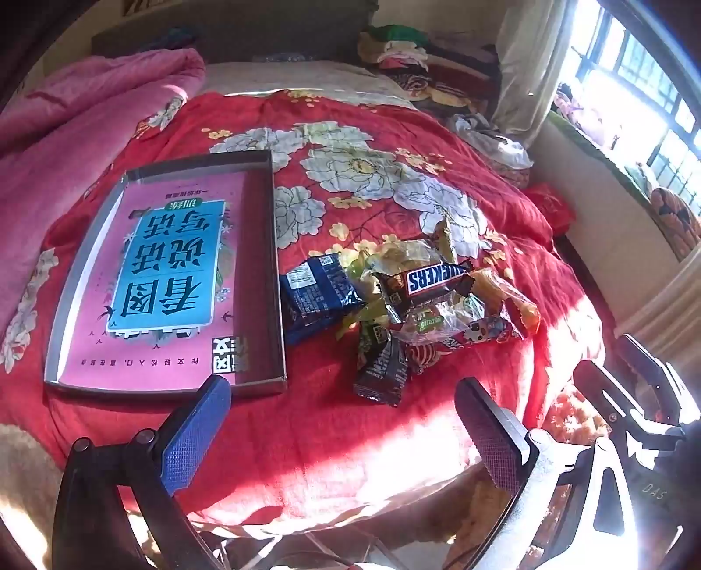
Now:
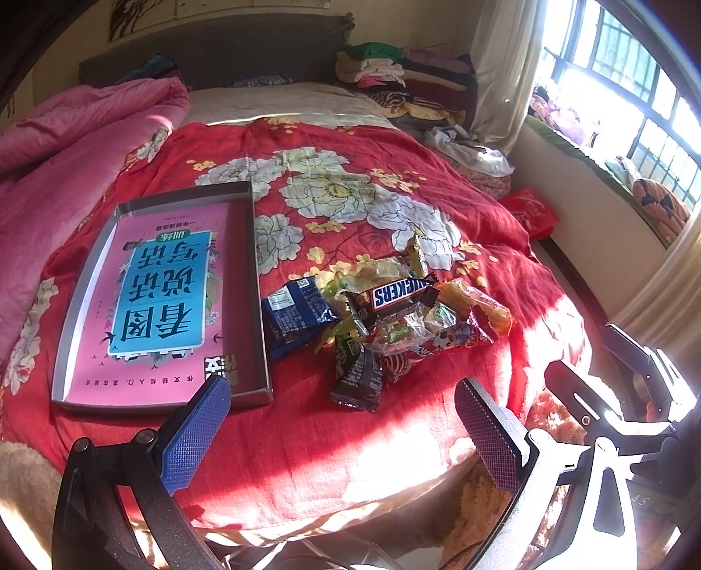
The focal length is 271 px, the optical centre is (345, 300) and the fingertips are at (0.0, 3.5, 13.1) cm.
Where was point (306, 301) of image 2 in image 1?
[329, 280]
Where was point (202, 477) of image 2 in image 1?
[205, 472]
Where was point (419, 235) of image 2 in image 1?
[448, 219]
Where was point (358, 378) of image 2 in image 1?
[383, 369]
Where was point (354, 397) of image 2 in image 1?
[377, 390]
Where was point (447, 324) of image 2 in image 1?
[476, 316]
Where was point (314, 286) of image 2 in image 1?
[338, 265]
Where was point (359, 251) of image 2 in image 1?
[385, 231]
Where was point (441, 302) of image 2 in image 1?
[471, 292]
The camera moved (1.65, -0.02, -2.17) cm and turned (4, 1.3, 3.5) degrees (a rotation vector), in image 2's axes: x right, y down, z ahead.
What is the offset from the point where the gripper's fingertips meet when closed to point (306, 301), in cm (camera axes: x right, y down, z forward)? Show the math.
Match in image 1: (329, 280)
Lens distortion: small
With the camera's turn undone = (329, 280) rotated by (-4, -1.3, -3.5) degrees = (322, 300)
Parallax in x = 322 - 306 = 16 px
Pixels from centre = 322 - 345 = -23 px
Depth = (focal length * move right - pixels from centre * move ahead) / parallax = (271 * 1.65 - (-23) * (-2.17)) / 16 = (447.15 - 49.91) / 16 = 397.24 / 16 = 24.8 cm
Right of the camera = (x - centre x) * depth / focal length = (306 - 345) * 24.8 / 271 = -3.6 cm
Down from the camera = (y - centre y) * depth / focal length = (301 - 300) * 24.8 / 271 = 0.1 cm
Offset = (right, down, depth) - fingertips = (-3.6, 0.1, 24.8) - (0.0, 3.5, 13.1) = (-3.6, -3.4, 11.7) cm
Would the fingertips close on that exact spot? no
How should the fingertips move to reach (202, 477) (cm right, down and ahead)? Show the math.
Match in image 1: (205, 472)
Lens distortion: too large to triangulate
Depth: about 15.5 cm
Right of the camera: about -11.1 cm
Down from the camera: about 13.7 cm
Offset = (right, down, depth) - fingertips = (-11.1, 13.7, 15.5) - (0.0, 3.5, 13.1) = (-11.1, 10.2, 2.4) cm
Would the fingertips close on that exact spot? no
